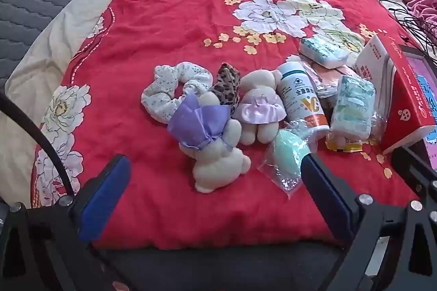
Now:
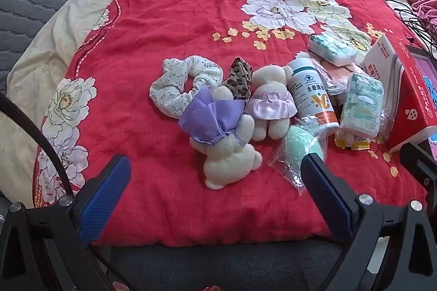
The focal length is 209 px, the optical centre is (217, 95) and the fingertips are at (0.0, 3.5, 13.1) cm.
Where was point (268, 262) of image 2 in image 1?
[257, 266]
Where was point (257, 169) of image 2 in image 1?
[246, 173]
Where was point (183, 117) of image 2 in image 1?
[171, 122]
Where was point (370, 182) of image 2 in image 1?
[363, 184]
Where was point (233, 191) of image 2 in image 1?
[222, 195]
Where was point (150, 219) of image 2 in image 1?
[142, 222]
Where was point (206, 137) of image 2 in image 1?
[194, 142]
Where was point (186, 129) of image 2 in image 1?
[174, 134]
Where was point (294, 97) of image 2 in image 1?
[283, 100]
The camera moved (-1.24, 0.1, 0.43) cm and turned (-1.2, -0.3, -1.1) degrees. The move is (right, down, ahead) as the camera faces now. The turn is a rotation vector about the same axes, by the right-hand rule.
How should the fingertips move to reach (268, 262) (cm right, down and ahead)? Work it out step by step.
Match in image 1: (257, 266)
Lens distortion: too large to triangulate
Depth by eye ~ 16.3 cm
Right of the camera ~ 5.4 cm
Down from the camera ~ 17.6 cm
From the fingertips = (right, down, depth) - fingertips = (5.4, 17.6, 16.3) - (0.0, 3.5, 13.1) = (5.4, 14.1, 3.2) cm
Is that point where the fingertips would close? no
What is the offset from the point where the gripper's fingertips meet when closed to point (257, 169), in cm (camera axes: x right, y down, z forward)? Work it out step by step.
Match in image 1: (246, 173)
Lens distortion: small
With the camera's turn undone = (246, 173) rotated by (1.2, 0.3, 1.1) degrees = (245, 169)
Parallax in x = 245 - 257 = -12 px
Pixels from centre = 245 - 217 = 28 px
Depth = (focal length * move right - pixels from centre * move ahead) / parallax = (209 * (-1.24) - 28 * 0.43) / (-12) = (-259.16 - 12.04) / (-12) = -271.2 / (-12) = 22.6 cm
Right of the camera ~ 4.6 cm
Down from the camera ~ 8.4 cm
From the fingertips = (right, down, depth) - fingertips = (4.6, 8.4, 22.6) - (0.0, 3.5, 13.1) = (4.6, 4.9, 9.5) cm
Is that point where the fingertips would close? no
